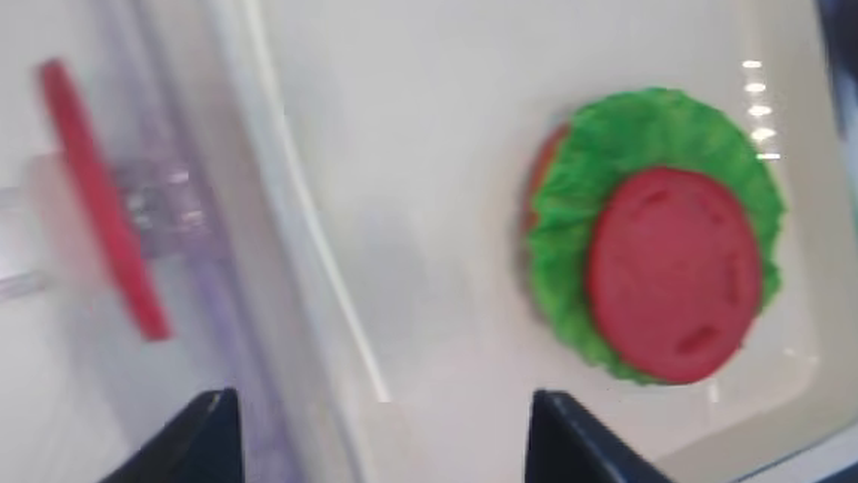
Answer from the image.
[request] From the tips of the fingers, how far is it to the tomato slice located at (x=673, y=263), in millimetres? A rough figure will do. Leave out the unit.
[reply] 200
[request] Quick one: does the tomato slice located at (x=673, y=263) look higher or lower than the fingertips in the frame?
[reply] higher
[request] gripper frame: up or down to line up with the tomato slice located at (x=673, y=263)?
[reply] down
